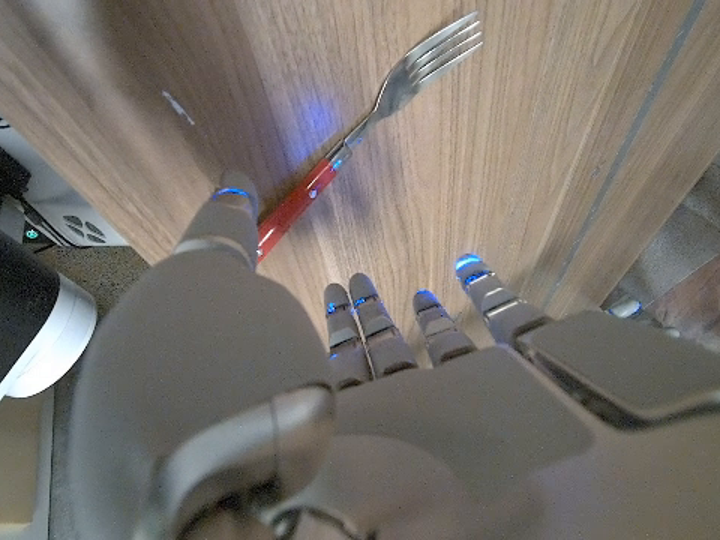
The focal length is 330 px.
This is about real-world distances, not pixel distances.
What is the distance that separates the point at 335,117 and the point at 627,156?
405mm

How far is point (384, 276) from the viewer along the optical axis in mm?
345

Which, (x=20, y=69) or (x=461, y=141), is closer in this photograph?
(x=20, y=69)

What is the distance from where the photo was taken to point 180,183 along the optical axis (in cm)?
17.8

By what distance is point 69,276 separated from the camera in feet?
3.382

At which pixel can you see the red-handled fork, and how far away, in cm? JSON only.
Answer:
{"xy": [392, 98], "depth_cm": 21.6}

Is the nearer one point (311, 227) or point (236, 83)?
point (236, 83)

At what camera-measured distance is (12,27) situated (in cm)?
11.1

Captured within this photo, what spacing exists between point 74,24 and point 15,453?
127.5 centimetres

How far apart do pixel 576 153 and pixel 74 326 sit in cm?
62.1

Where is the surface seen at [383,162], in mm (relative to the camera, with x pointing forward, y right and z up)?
(249, 15, 71)

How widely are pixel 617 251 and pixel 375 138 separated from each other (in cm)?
64.1

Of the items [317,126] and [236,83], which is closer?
[236,83]

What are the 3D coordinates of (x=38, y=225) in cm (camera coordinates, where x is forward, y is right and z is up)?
(68.8, -75.3, 9.7)

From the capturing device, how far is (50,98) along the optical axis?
0.127 m

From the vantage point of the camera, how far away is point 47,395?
1002 millimetres

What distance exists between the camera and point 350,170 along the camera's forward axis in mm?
237

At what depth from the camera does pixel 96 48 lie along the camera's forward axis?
12.7 cm
